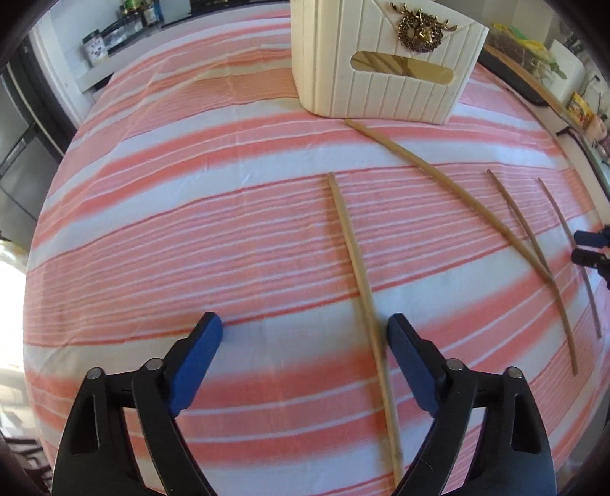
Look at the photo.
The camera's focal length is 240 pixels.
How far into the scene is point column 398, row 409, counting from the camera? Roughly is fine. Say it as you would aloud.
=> ten centimetres
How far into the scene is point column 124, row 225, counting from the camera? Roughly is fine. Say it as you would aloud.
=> fourteen centimetres
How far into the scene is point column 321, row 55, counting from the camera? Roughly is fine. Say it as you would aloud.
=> thirteen centimetres
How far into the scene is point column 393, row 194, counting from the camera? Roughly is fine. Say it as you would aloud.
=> fifteen centimetres
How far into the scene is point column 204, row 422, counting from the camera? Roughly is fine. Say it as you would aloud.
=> nine centimetres
